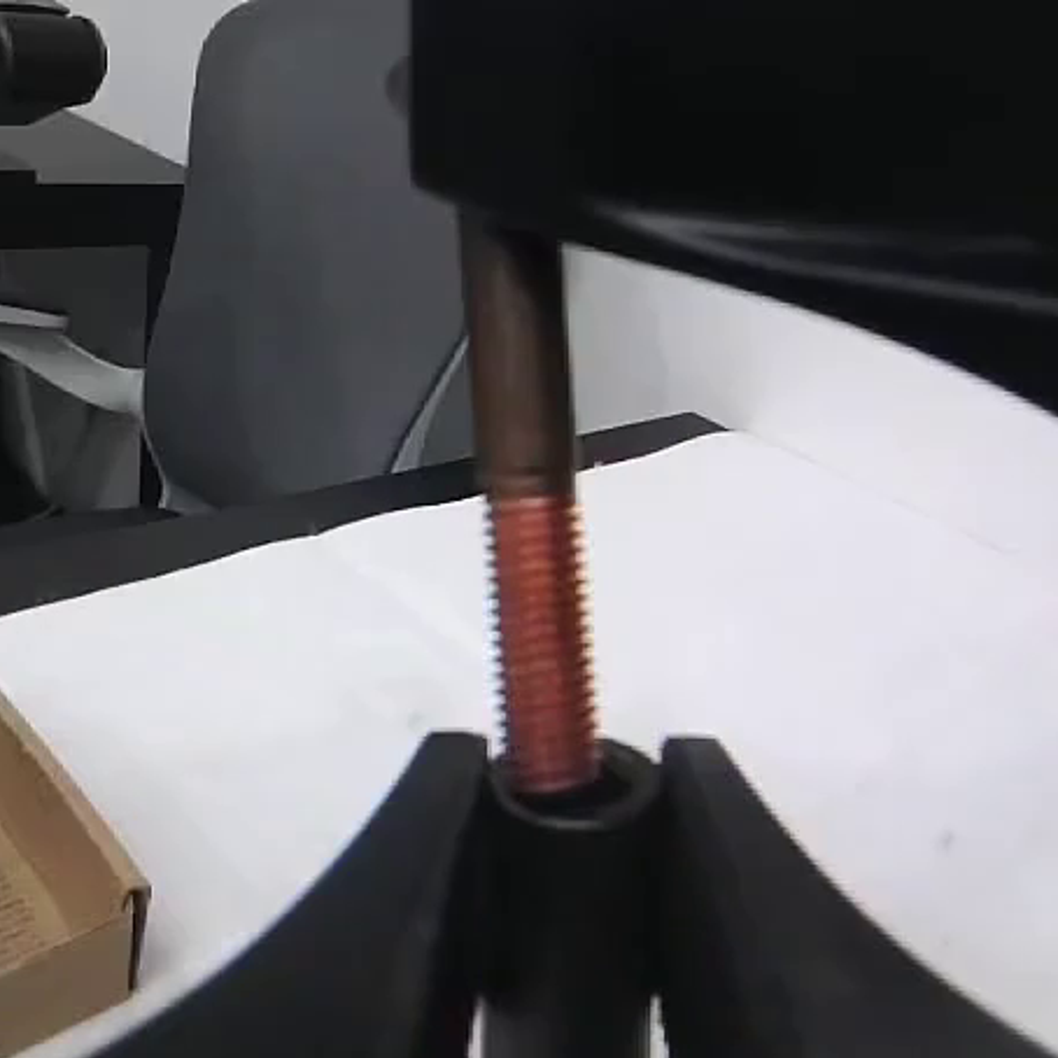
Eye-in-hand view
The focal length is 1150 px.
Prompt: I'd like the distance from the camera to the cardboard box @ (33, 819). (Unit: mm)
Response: 373 mm

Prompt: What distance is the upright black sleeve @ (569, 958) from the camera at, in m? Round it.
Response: 0.10 m

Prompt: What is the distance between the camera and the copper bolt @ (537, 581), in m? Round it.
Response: 0.10 m

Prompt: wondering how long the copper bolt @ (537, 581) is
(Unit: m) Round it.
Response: 0.05 m

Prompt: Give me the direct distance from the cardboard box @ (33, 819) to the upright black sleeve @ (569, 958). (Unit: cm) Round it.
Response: 33 cm

